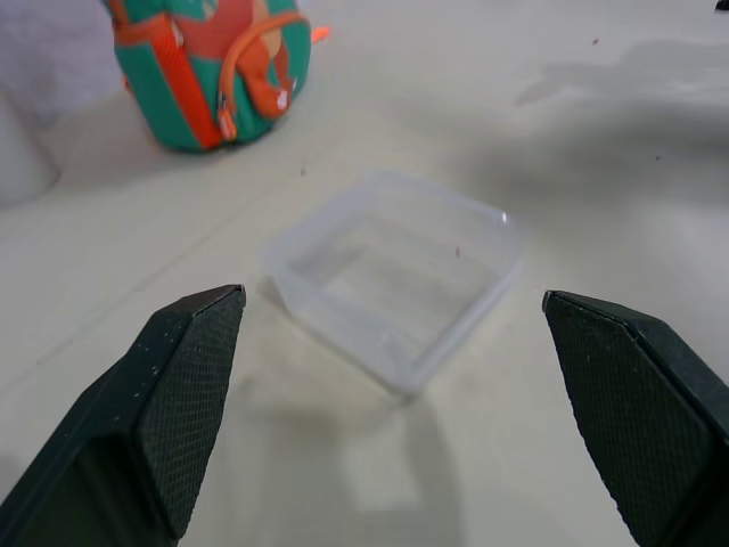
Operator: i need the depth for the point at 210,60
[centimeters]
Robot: 35.7 cm
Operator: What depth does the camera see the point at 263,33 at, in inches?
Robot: 14.6 in
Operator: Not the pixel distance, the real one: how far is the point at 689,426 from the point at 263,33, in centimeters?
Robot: 40.4 cm
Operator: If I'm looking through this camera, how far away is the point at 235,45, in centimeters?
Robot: 36.2 cm
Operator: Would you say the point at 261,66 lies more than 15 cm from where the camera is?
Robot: Yes
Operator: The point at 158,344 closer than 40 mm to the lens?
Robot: No
